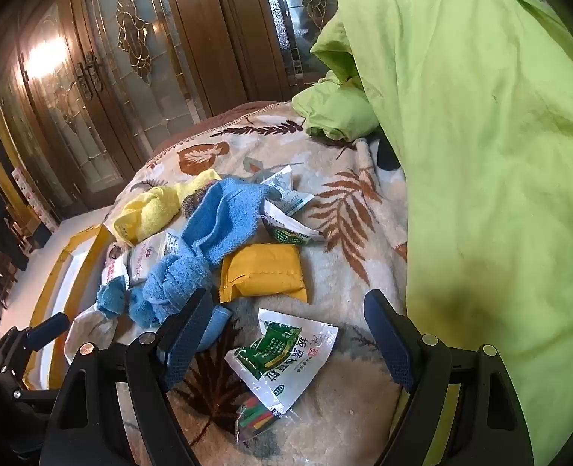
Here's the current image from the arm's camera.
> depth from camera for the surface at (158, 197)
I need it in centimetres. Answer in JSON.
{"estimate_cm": 28.9}
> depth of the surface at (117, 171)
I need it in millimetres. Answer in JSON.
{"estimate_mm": 1225}
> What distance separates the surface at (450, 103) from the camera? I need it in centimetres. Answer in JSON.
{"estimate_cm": 11.9}
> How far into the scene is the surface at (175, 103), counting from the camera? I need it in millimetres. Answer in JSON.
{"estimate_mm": 926}
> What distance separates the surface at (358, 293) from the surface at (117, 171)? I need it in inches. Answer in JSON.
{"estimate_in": 65.1}
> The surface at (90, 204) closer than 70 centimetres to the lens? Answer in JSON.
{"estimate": false}
